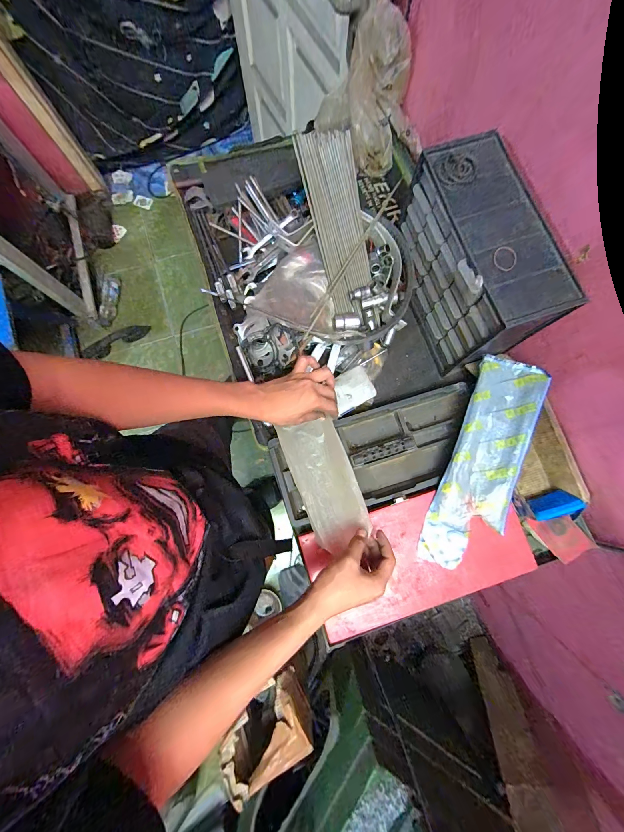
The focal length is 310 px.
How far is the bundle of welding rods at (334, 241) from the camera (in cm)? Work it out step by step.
Opposite edges: (315, 130), (360, 321)
Physical span ≈ 35.7 cm
Span in pixels = √((360 − 315)² + (321 − 130)²) = 196 px
Depth = focal length × physical span / span in pixels = 310 × 35.7 / 196 = 56.5 cm
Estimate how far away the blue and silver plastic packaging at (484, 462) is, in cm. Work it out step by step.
Opposite edges: (523, 362), (447, 568)
Physical span ≈ 37.2 cm
Span in pixels = √((523 − 447)² + (568 − 362)²) = 220 px
Depth = focal length × physical span / span in pixels = 310 × 37.2 / 220 = 52.4 cm
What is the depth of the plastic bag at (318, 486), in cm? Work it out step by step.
Opposite edges: (292, 425), (342, 552)
Physical span ≈ 22.8 cm
Span in pixels = √((342 − 292)² + (552 − 425)²) = 136 px
Depth = focal length × physical span / span in pixels = 310 × 22.8 / 136 = 52.0 cm
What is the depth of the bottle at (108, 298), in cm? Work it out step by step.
Opposite edges: (111, 275), (108, 327)
Physical span ≈ 23.8 cm
Span in pixels = √((111 − 108)² + (327 − 275)²) = 52 px
Depth = focal length × physical span / span in pixels = 310 × 23.8 / 52 = 141.9 cm
